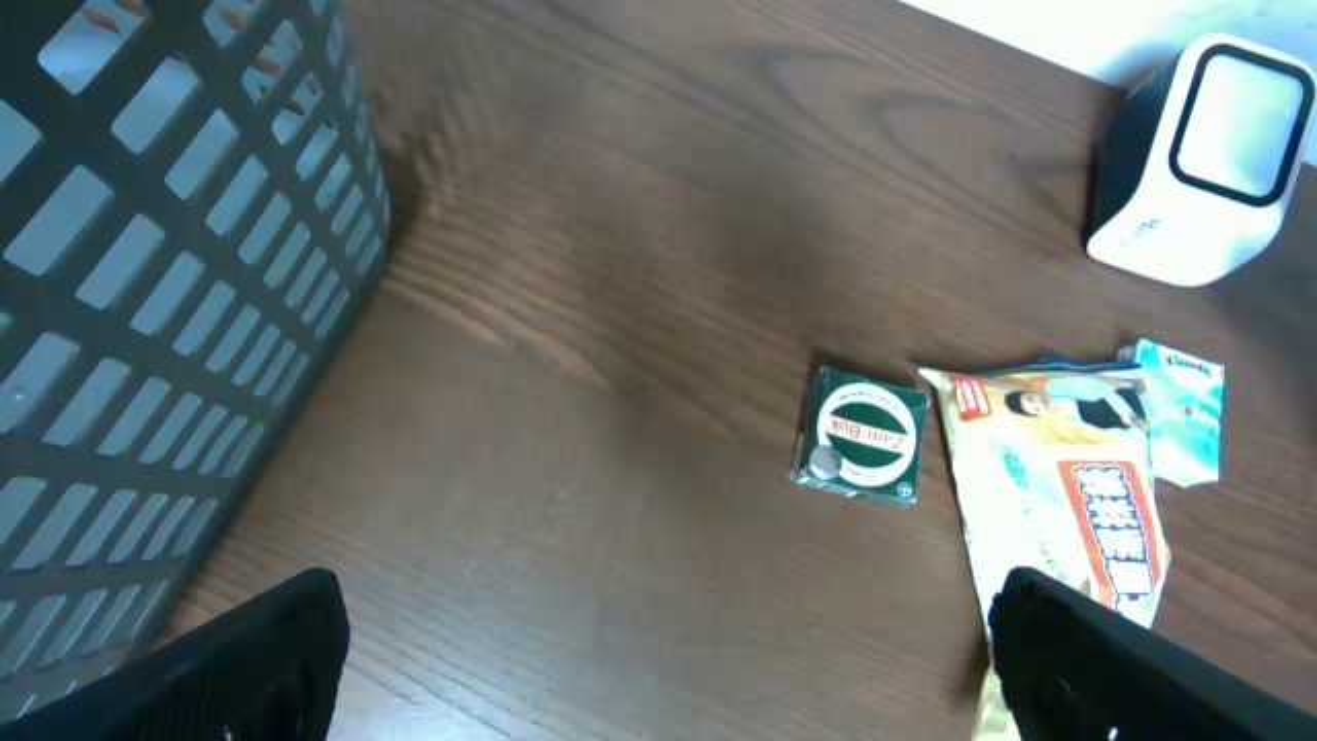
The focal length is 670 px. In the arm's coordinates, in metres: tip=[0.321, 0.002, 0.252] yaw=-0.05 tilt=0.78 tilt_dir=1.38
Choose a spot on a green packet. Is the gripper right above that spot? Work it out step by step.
Green packet: pixel (861, 414)
Where the gripper would land: (587, 593)
Error right in the image ≈ 0.141 m
Error up in the image ≈ 0.092 m
Image right, in the arm's axes = (cos(yaw), sin(yaw)) = (cos(-0.05), sin(-0.05)) = (0.999, -0.050)
Image up, in the arm's axes = (-sin(yaw), cos(yaw)) = (0.050, 0.999)
Move = error right · image right + error up · image up = 0.141 · (0.999, -0.050) + 0.092 · (0.050, 0.999) = (0.145, 0.085) m
New position = tip + move = (0.321, 0.002) + (0.145, 0.085) = (0.466, 0.087) m
Distance to move = √(0.145² + 0.085²) = 0.168 m
Lined up (within 0.02 m)? 0.168 ≥ 0.02, so no
